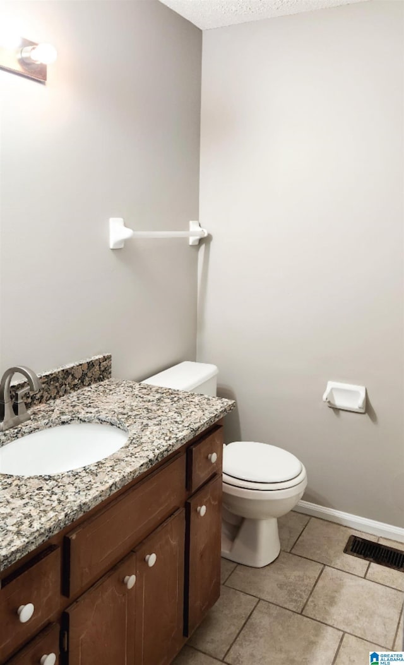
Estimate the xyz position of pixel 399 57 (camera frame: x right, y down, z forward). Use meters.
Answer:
(0.80, -1.11, 2.14)

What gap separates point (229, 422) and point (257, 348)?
0.45 metres

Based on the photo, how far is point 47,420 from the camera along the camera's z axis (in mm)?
1580

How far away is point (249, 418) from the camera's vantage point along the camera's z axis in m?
2.75

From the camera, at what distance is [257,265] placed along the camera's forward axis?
2602mm

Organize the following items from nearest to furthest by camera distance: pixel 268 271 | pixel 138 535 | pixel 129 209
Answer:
1. pixel 138 535
2. pixel 129 209
3. pixel 268 271

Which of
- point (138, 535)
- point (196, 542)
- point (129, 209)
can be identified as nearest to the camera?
point (138, 535)

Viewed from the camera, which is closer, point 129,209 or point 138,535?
point 138,535

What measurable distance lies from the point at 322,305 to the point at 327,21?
3.99ft

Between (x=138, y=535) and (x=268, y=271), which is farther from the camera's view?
(x=268, y=271)

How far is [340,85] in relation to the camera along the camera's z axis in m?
2.28

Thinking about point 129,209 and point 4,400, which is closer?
point 4,400

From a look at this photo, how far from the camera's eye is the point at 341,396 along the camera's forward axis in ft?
8.05

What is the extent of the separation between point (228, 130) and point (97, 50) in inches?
33.7

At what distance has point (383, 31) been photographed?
216cm

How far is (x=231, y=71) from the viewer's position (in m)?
2.52

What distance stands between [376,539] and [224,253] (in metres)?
1.54

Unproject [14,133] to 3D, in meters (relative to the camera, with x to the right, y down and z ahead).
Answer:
(-0.56, -0.59, 1.57)

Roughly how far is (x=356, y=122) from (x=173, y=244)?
0.96 m

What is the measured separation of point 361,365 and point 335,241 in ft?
1.89

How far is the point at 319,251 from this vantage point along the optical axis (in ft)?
8.00

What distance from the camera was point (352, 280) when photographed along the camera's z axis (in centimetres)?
237

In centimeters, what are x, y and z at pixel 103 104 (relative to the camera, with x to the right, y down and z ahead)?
(-36, -83, 194)
